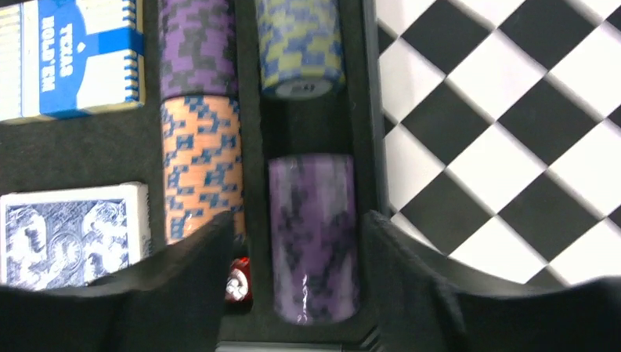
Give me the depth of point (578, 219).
~7.2 in.
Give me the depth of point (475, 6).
~7.8 in.
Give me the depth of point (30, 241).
~7.0 in.
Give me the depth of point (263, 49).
~6.0 in.
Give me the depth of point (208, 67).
~6.1 in.
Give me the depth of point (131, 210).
~6.5 in.
